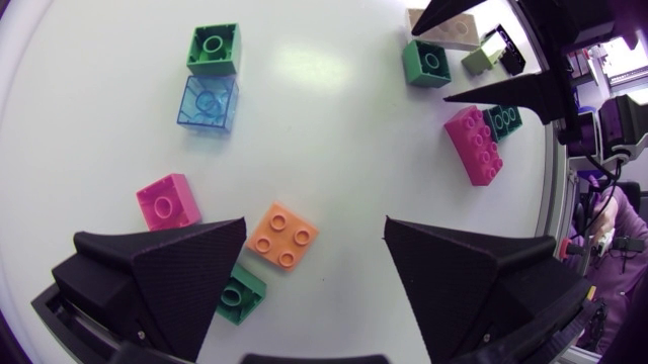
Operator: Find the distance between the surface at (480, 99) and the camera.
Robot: about 4.7 inches
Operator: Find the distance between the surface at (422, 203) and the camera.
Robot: about 6.3 inches
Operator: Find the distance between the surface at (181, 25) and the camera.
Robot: about 5.6 inches
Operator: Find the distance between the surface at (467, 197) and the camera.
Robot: about 6.6 inches
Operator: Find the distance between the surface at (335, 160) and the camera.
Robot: about 6.0 inches
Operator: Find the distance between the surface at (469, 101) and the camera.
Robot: about 5.0 inches
